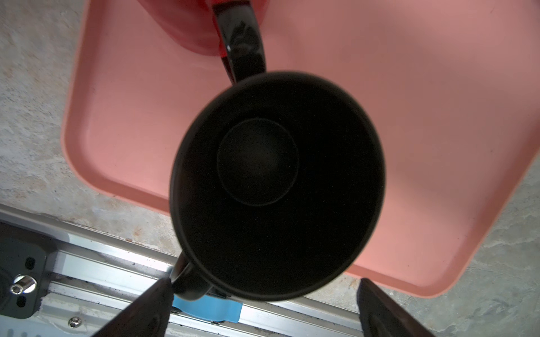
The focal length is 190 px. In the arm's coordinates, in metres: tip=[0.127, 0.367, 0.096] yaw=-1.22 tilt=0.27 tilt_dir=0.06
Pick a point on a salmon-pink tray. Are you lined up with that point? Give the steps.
Salmon-pink tray: at (437, 65)
Where the gripper would land: (251, 219)
Error right in the picture ≈ 0.160 m
Error up in the picture ≈ 0.127 m
Picture right, in the arm's axes = (cos(yaw), sin(yaw)) = (cos(-1.22), sin(-1.22)) = (0.344, -0.939)
Picture up, in the arm's axes = (-sin(yaw), cos(yaw)) = (0.939, 0.344)
Move = error right × picture right + error up × picture up = 0.160 × (0.344, -0.939) + 0.127 × (0.939, 0.344) = (0.174, -0.107) m
New position = tip + move = (0.127, 0.367) + (0.174, -0.107) = (0.301, 0.260) m
Length of the move = √(0.174² + (-0.107)²) = 0.204 m
Lined up (within 0.02 m)? 0.204 ≥ 0.02, so no
